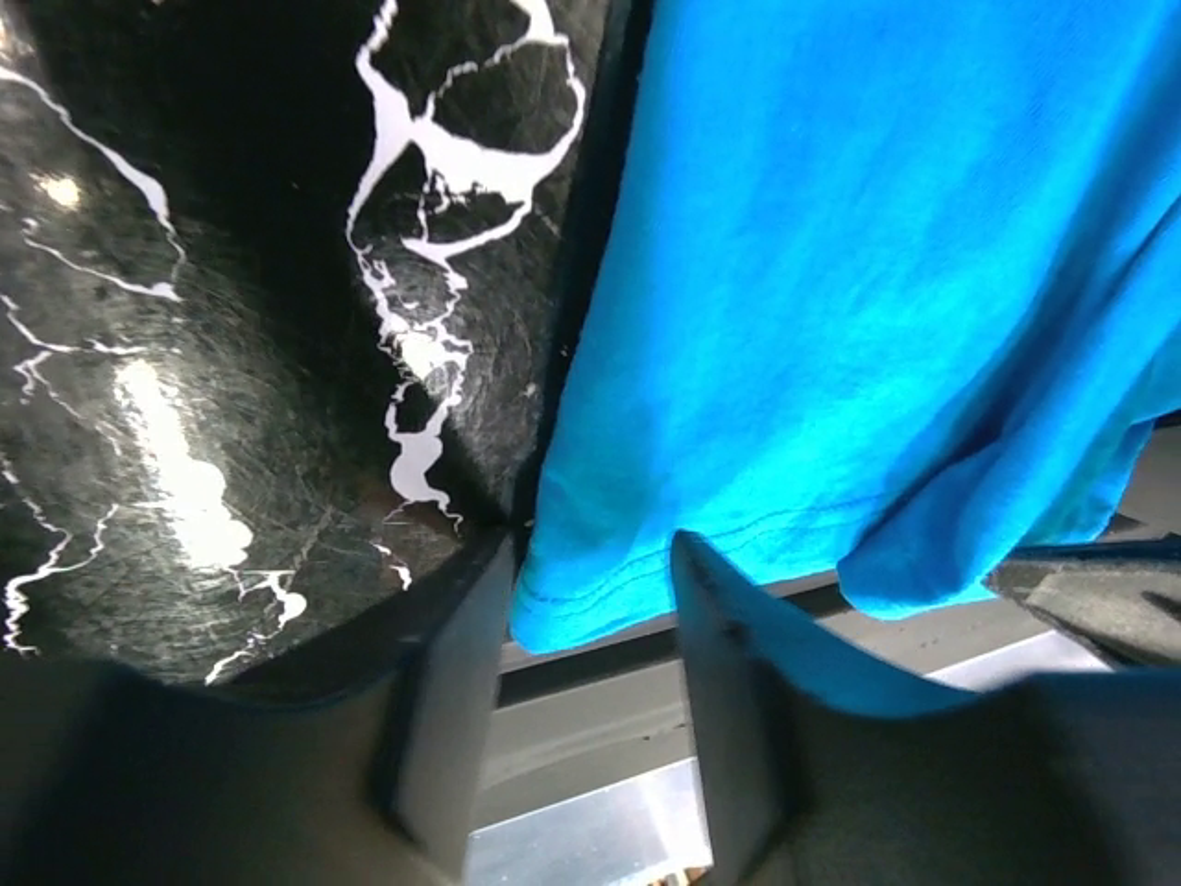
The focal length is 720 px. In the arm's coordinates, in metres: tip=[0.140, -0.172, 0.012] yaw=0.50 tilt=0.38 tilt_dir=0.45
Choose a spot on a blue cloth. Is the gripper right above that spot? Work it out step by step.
Blue cloth: at (879, 351)
Spot straight below the gripper: (584, 543)
Offset right in the picture ≈ 0.058 m
Offset up in the picture ≈ 0.037 m
Picture right, in the arm's axes = (cos(yaw), sin(yaw)) = (cos(0.50), sin(0.50)) = (0.878, 0.479)
Picture up, in the arm's axes = (-sin(yaw), cos(yaw)) = (-0.479, 0.878)
Move = offset right · picture right + offset up · picture up = 0.058 · (0.878, 0.479) + 0.037 · (-0.479, 0.878) = (0.033, 0.060) m
Goal = tip + move = (0.140, -0.172) + (0.033, 0.060) = (0.173, -0.112) m
Distance to move = √(0.033² + 0.060²) = 0.068 m
Lined up (within 0.02 m)? 0.068 ≥ 0.02, so no
